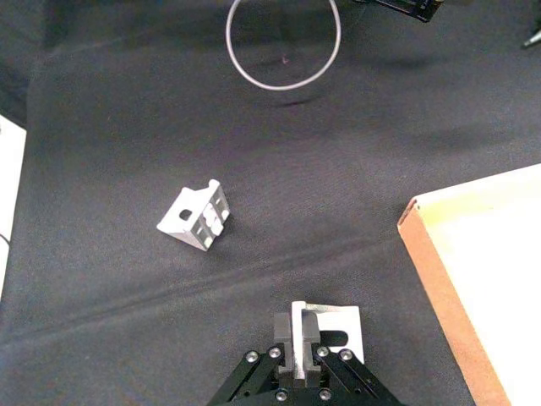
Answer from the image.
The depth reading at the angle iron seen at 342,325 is 18.9cm.
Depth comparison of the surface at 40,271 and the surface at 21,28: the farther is the surface at 21,28.
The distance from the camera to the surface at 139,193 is 25.5cm.
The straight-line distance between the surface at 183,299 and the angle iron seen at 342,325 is 10.2cm.
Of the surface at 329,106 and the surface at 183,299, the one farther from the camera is the surface at 329,106.
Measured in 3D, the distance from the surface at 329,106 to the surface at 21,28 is 83.0cm.
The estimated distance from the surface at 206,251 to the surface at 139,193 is 7.4cm.
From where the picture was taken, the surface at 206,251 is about 23.1cm away.
